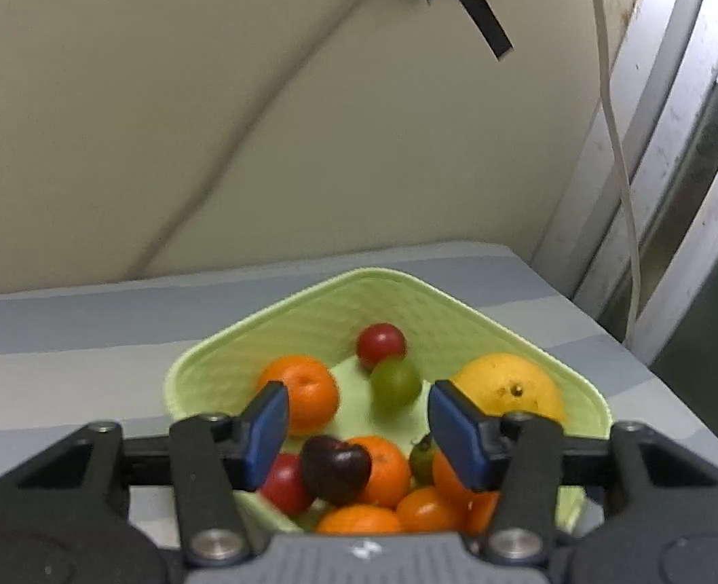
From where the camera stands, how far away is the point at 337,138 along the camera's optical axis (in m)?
0.354

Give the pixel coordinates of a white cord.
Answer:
(609, 113)

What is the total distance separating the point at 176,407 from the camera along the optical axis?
0.192 metres

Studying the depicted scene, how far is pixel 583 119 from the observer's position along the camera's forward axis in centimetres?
46.0

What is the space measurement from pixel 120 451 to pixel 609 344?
39.6 cm

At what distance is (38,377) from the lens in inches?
9.64

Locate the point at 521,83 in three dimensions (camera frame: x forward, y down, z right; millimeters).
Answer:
(395, -179, 141)

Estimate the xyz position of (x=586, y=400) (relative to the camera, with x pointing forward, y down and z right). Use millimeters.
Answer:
(247, 59, 121)

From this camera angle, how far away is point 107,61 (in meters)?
0.247

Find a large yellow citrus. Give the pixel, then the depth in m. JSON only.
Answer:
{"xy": [509, 386], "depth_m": 0.224}

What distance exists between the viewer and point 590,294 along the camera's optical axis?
540mm

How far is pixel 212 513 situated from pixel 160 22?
27.7cm

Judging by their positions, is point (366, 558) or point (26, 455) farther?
point (26, 455)

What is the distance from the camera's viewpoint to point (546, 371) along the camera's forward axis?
0.263 metres

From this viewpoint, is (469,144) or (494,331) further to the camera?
(469,144)

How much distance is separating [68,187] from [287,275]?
0.582ft

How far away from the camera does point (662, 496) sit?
63 mm

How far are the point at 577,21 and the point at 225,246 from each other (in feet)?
1.189

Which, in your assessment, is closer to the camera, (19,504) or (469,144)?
(19,504)
